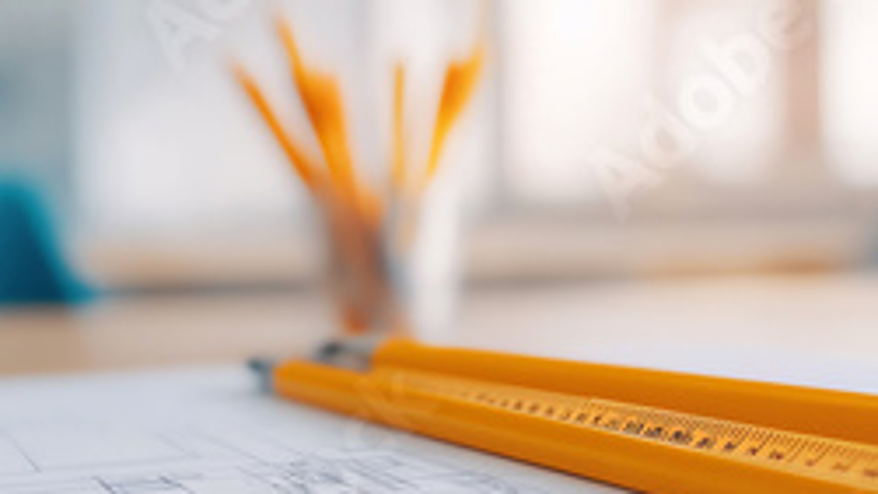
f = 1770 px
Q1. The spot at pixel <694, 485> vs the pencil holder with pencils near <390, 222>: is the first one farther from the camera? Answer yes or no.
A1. no

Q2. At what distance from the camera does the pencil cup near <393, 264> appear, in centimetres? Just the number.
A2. 112.8

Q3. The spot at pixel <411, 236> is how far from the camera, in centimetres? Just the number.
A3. 113.4

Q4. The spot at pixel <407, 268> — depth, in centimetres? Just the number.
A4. 113.1

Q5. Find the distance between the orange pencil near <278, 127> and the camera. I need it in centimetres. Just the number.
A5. 108.2

